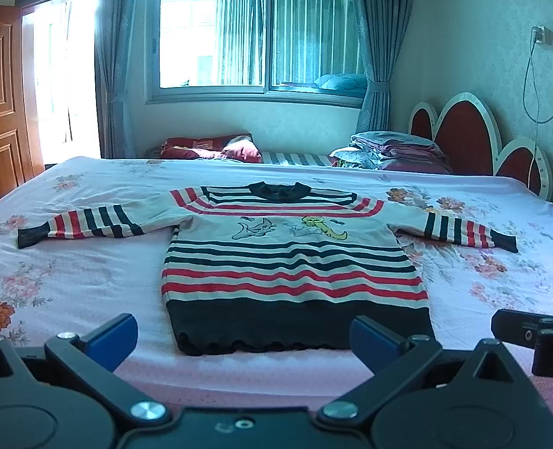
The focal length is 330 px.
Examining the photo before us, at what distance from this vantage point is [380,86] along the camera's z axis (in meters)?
2.15

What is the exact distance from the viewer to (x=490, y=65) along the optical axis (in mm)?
1409

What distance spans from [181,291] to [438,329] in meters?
0.37

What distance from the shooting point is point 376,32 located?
6.468 feet

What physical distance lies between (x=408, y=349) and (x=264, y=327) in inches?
12.46

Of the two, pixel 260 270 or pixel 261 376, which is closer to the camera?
pixel 261 376

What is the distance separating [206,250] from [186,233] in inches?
2.92

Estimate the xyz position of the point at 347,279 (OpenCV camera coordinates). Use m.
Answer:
(0.110, 0.083, 0.493)

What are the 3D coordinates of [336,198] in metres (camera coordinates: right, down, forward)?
(0.150, -0.065, 0.813)

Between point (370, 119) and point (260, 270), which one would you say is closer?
point (260, 270)

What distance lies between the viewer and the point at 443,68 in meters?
1.90

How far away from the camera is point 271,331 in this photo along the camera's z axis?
38.6 cm

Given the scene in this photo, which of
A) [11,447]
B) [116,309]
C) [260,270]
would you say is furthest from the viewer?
[260,270]

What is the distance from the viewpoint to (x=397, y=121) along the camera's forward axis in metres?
2.32

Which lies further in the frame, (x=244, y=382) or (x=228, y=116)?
(x=228, y=116)

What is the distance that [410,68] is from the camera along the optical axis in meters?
2.14

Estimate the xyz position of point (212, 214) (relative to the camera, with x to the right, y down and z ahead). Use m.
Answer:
(-0.135, -0.022, 0.679)

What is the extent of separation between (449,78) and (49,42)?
4.45 meters

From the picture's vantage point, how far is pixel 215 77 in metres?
2.27

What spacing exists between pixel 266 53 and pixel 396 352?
95.34 inches

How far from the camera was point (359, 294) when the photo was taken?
1.508ft

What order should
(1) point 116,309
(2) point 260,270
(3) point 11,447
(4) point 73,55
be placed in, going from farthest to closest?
(4) point 73,55 > (2) point 260,270 > (1) point 116,309 > (3) point 11,447

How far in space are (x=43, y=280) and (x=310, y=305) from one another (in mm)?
414
